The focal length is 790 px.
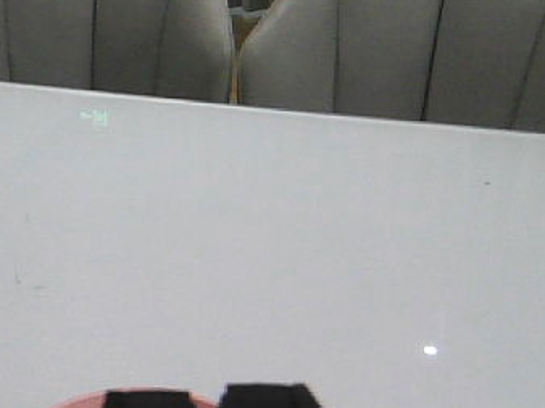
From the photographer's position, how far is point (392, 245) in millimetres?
624

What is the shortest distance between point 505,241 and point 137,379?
0.318m

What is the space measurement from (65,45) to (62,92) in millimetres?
315

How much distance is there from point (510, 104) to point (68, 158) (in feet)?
1.948

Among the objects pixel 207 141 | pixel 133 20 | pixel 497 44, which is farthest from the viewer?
pixel 133 20

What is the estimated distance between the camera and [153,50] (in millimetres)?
1149

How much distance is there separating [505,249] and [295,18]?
0.545 meters

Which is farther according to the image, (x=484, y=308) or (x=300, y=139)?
(x=300, y=139)

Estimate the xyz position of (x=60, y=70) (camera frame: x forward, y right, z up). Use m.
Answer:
(1.203, -0.325, 0.206)

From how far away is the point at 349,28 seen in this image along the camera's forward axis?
110.1cm

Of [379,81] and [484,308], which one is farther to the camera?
[379,81]

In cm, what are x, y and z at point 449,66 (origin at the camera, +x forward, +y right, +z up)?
(110.1, 23.3, 18.2)

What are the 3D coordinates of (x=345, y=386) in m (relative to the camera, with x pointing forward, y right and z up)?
(0.474, 0.043, -0.108)

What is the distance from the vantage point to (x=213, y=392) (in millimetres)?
461

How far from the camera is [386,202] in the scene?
0.687m

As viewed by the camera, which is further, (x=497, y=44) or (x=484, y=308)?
(x=497, y=44)

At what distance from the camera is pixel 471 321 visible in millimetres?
540

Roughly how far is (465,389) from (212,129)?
42.9cm

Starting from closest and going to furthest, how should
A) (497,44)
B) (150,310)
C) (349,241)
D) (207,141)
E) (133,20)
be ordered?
(150,310)
(349,241)
(207,141)
(497,44)
(133,20)

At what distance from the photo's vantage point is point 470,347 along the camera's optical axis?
0.515 m

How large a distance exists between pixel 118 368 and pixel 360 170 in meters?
0.347

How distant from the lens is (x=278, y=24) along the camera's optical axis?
3.488ft

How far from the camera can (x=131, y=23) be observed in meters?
1.161
